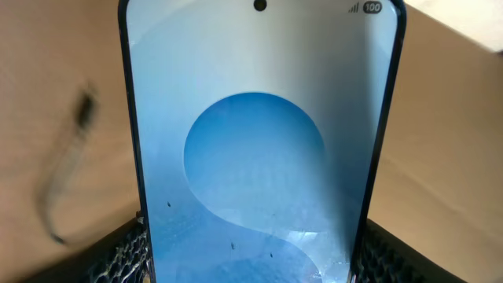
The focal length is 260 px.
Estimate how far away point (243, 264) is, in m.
0.092
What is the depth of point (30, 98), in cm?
16.6
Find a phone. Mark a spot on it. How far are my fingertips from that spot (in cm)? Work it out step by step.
Where the fingertips would meet: pixel (251, 232), depth: about 9.5 cm
Phone: pixel (261, 75), depth: about 7.3 cm
Forward = object depth - fingertip depth = 7.3 - 9.5 = -2.2 cm
Right of the fingertips: about 0.3 cm
Down from the fingertips: about -5.3 cm
Distance = sqrt(forward^2 + right^2 + down^2) = sqrt((-2.2)^2 + 0.3^2 + (-5.3)^2) = 5.7 cm
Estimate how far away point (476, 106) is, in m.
0.731
